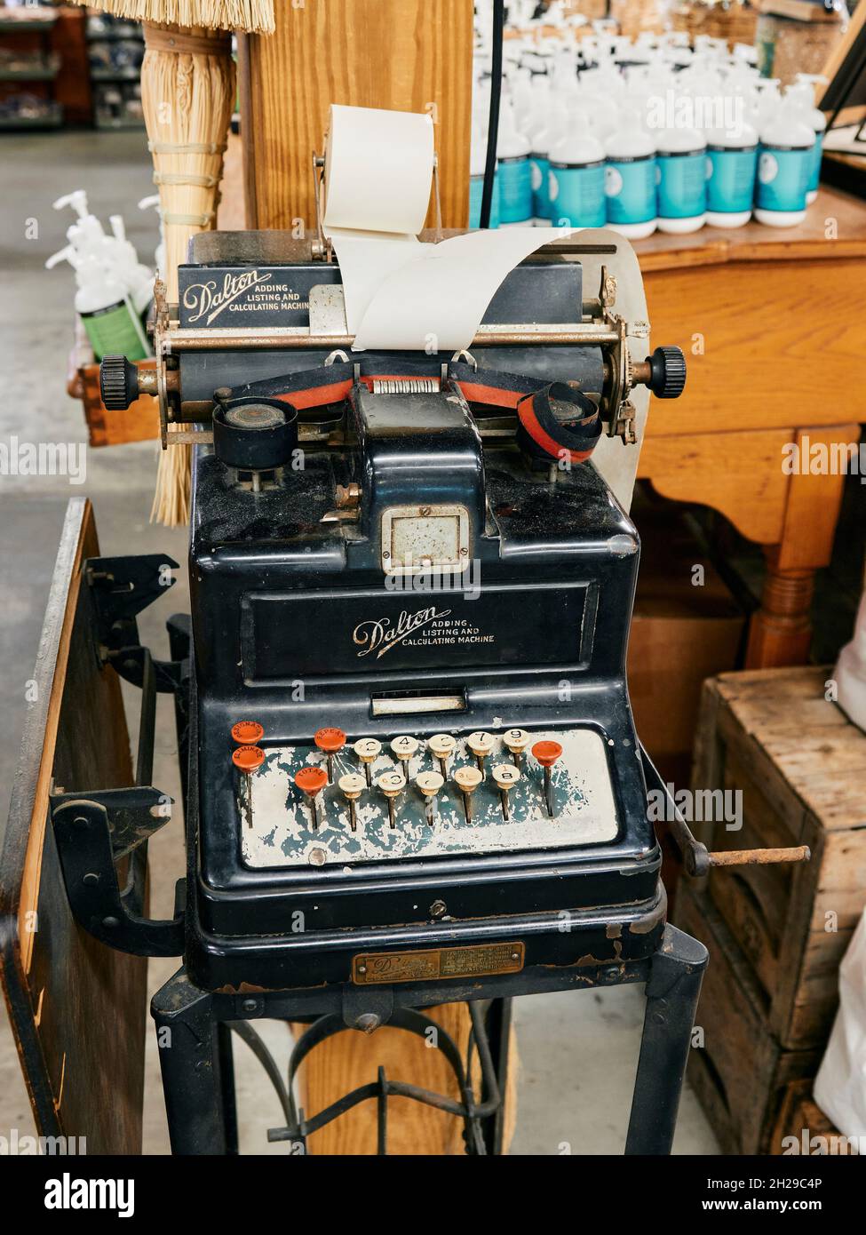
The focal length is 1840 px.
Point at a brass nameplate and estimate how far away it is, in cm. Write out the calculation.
Pixel: (438, 963)
Opposite edges: (353, 969), (523, 956)
Apparent span = √((523 - 353)² + (969 - 956)²) = 170 px
Actual span ≈ 10.1 cm
Distance from the camera = focal length × actual span / apparent span = 1840 × 10.1 / 170 = 109.3 cm
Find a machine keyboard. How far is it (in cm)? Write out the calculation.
Pixel: (424, 798)
Opposite edges: (239, 809), (609, 783)
Apparent span = √((609 - 239)² + (809 - 783)²) = 371 px
Actual span ≈ 22.0 cm
Distance from the camera = focal length × actual span / apparent span = 1840 × 22.0 / 371 = 109.1 cm
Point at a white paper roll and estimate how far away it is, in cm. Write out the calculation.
Pixel: (445, 289)
Opposite edges: (356, 346), (568, 230)
Apparent span = √((568 - 356)² + (346 - 230)²) = 242 px
Actual span ≈ 15.2 cm
Distance from the camera = focal length × actual span / apparent span = 1840 × 15.2 / 242 = 115.6 cm
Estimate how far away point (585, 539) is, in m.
1.11
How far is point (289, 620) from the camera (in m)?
1.10
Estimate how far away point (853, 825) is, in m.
1.54
